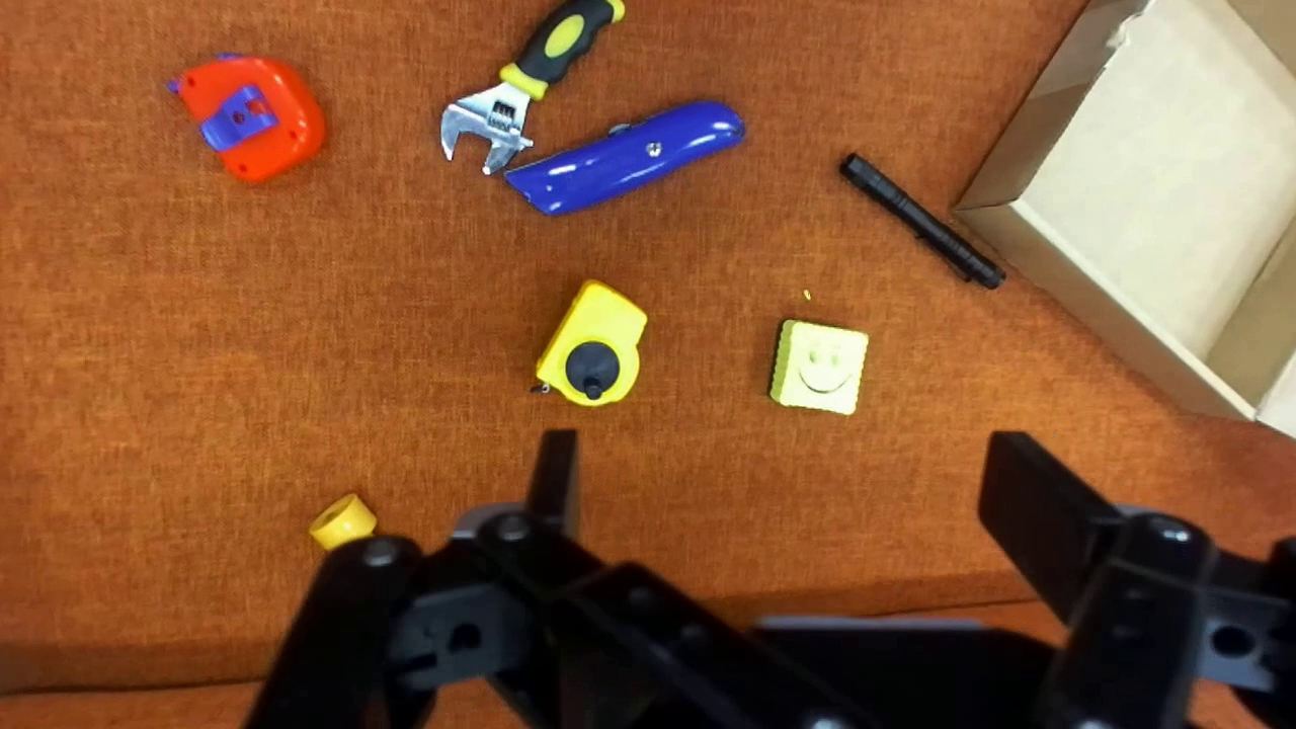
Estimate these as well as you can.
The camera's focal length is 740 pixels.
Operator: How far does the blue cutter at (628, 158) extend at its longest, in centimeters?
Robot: 12.9 centimeters
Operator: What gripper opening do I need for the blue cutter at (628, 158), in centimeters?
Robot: 3.4 centimeters
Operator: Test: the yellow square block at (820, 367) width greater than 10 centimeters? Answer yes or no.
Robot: no
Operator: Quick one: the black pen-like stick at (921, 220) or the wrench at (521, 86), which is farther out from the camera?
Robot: the black pen-like stick
